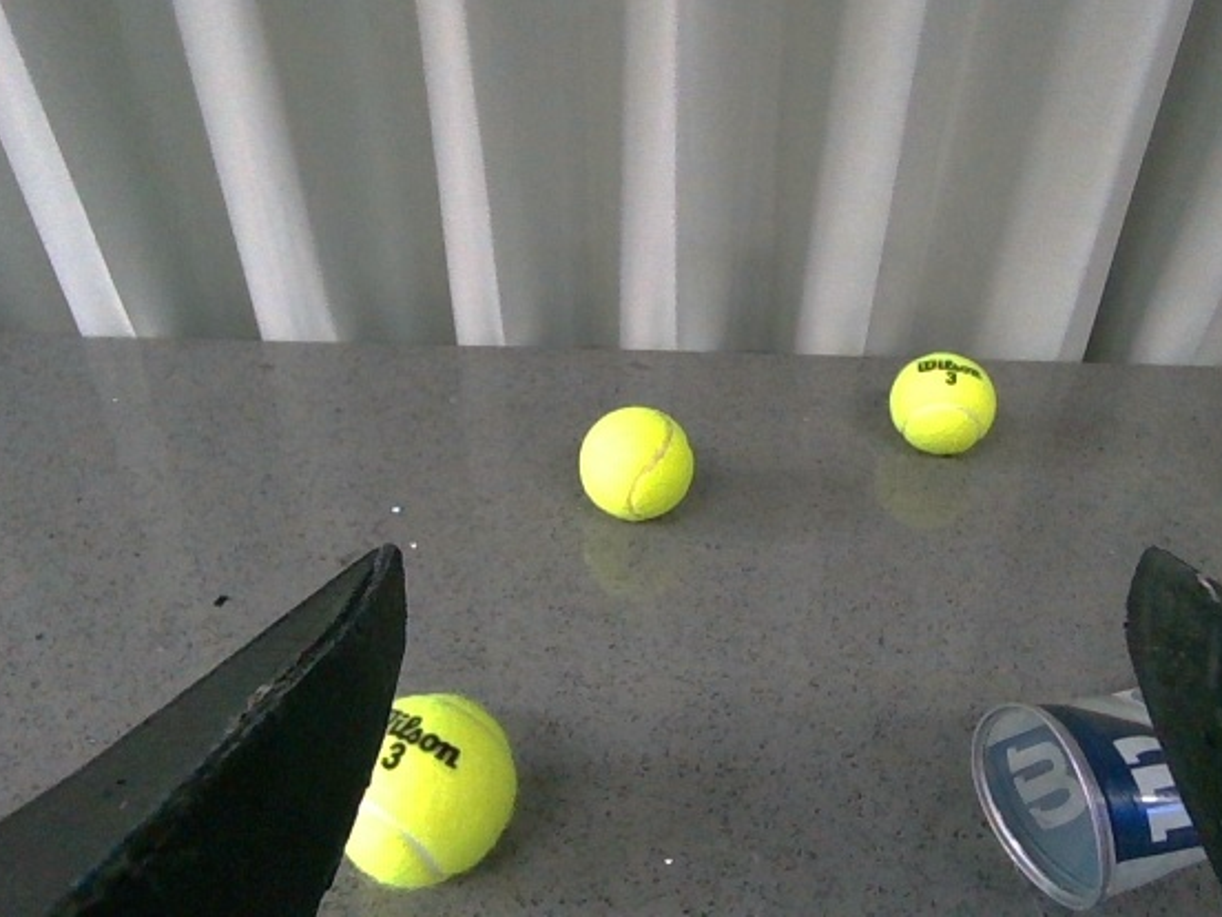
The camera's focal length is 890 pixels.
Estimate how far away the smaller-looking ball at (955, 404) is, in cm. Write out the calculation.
True size ≈ 6.7 cm
Edges: (891, 404), (995, 404)
Size in pixels = 995 - 891 = 104 px
Distance from the camera = focal length · true size / size in pixels = 890 · 6.7 / 104 = 57.3 cm
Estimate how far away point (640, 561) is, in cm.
50.2
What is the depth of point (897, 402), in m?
0.598
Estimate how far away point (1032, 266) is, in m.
0.685
